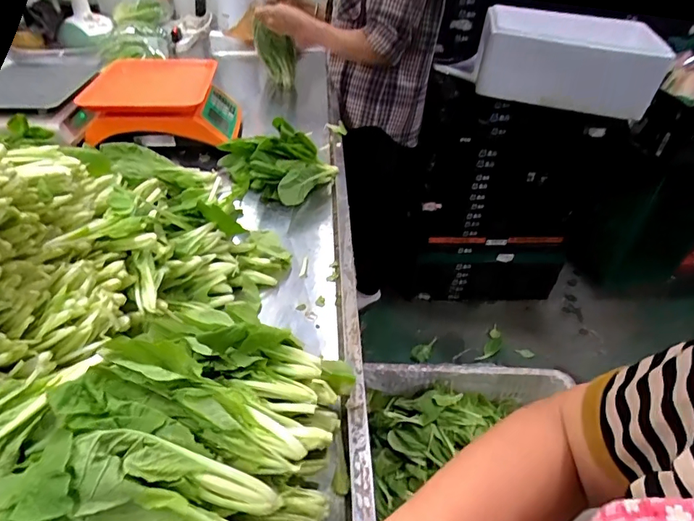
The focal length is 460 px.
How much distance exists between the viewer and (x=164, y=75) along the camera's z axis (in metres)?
0.917

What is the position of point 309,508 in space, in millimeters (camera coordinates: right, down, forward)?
(-29, 193, 355)

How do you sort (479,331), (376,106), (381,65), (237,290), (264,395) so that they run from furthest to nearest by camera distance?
(479,331) > (376,106) > (381,65) > (237,290) > (264,395)

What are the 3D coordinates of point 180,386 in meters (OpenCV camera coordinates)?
(-0.134, 0.101, 0.366)

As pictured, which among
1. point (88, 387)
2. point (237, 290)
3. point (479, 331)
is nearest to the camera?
point (88, 387)

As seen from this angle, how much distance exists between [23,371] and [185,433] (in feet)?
0.535

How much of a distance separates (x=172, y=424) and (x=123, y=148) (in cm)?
58.9

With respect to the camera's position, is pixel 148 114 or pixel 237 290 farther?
pixel 148 114

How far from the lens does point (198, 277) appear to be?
593 mm

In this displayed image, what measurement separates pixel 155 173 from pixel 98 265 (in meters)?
0.286

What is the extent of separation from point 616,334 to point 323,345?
1501 mm

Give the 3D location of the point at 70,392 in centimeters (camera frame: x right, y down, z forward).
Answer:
(-21.2, 10.2, 34.9)

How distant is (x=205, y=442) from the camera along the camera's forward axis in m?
0.355

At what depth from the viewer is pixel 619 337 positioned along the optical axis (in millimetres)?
1642

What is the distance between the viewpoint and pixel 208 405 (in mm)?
351

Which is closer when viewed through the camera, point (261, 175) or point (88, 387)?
point (88, 387)

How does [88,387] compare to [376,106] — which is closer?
[88,387]

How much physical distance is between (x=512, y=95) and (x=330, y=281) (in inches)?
31.46

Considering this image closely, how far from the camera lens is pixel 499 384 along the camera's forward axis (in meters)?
1.146

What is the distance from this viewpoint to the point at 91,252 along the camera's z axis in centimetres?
51.5

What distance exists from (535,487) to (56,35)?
177.5cm

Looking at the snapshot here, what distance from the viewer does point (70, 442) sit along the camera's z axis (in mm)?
296

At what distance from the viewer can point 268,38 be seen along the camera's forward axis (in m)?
1.153
